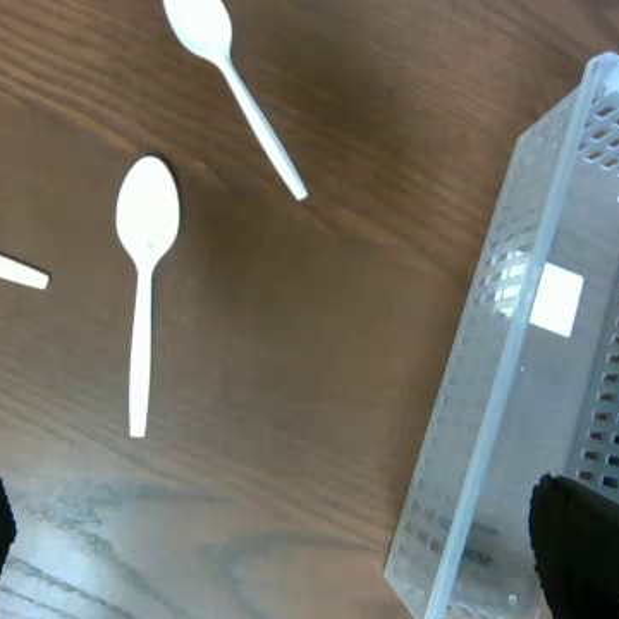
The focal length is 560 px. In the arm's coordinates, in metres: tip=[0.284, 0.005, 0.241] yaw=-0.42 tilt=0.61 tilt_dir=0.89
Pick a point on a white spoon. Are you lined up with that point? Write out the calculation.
White spoon: at (147, 220)
Going straight down, the gripper lands at: (189, 416)
Gap right in the picture ≈ -0.029 m
Gap up in the picture ≈ 0.119 m
Picture right, in the arm's axes = (cos(yaw), sin(yaw)) = (cos(-0.42), sin(-0.42)) = (0.913, -0.408)
Picture up, in the arm's axes = (-sin(yaw), cos(yaw)) = (0.408, 0.913)
Move = gap right × picture right + gap up × picture up = -0.029 × (0.913, -0.408) + 0.119 × (0.408, 0.913) = (0.022, 0.120) m
Target = tip + move = (0.284, 0.005) + (0.022, 0.120) = (0.306, 0.125) m
Distance to move = √(0.022² + 0.120²) = 0.122 m
Lined up (within 0.02 m)? 0.122 ≥ 0.02, so no
